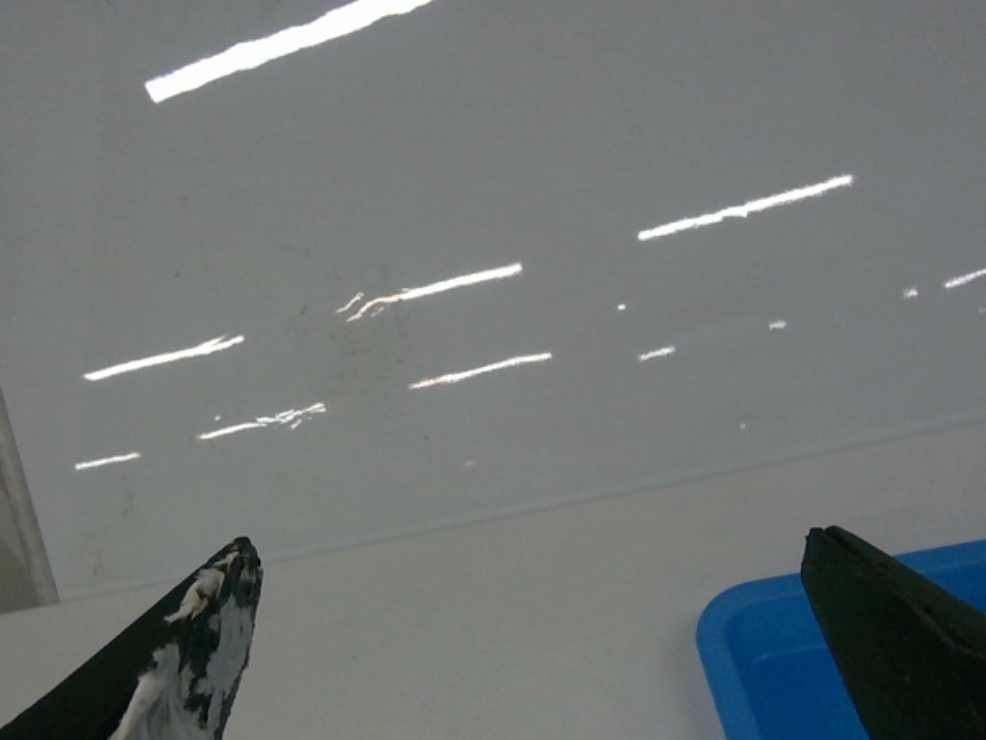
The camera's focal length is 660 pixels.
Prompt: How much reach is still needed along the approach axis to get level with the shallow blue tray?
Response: 137 mm.

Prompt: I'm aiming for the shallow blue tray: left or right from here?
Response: Right.

